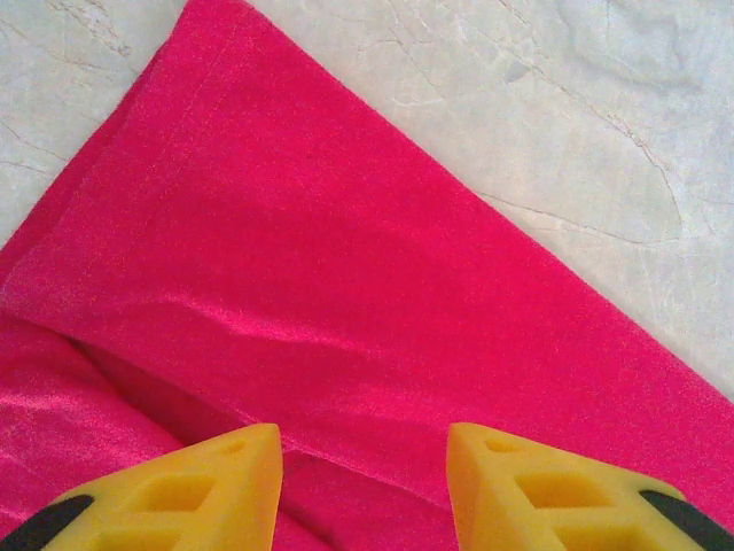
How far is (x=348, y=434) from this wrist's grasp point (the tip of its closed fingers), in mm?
74

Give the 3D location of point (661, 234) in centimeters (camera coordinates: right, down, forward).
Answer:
(12.8, -1.8, 19.0)

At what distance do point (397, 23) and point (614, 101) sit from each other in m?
0.093

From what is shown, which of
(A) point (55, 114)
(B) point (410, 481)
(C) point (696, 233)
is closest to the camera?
(A) point (55, 114)

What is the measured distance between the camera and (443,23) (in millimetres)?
158

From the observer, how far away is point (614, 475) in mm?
67

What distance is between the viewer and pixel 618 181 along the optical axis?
0.182 meters

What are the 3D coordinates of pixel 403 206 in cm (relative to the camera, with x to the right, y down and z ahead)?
(1.5, -2.5, 16.1)

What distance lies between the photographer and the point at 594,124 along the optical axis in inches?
6.94

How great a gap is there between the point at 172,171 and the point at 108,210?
0.076 feet

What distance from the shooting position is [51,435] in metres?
0.128

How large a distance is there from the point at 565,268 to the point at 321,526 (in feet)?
0.445

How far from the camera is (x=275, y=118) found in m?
0.148

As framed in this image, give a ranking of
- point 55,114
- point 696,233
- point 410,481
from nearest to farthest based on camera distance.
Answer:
1. point 55,114
2. point 410,481
3. point 696,233

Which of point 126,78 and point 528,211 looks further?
point 528,211

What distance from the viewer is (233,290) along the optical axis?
0.492ft

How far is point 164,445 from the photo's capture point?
5.38 inches

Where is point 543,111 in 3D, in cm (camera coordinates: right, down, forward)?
(7.0, -6.3, 17.1)

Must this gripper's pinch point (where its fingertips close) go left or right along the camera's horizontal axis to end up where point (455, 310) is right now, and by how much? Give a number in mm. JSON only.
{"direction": "right", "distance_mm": 35}

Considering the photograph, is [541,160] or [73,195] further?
[541,160]

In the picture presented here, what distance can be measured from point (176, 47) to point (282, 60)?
3.3 centimetres

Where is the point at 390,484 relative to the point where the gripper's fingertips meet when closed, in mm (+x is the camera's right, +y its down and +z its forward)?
(11, 43, 76)

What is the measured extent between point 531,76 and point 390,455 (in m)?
0.151

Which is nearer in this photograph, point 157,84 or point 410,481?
point 157,84

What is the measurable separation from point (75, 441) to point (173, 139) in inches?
3.75

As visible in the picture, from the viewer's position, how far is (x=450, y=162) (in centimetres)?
16.5

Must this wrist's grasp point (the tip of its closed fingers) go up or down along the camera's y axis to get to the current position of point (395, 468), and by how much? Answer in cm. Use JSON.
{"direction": "down", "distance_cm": 3.7}
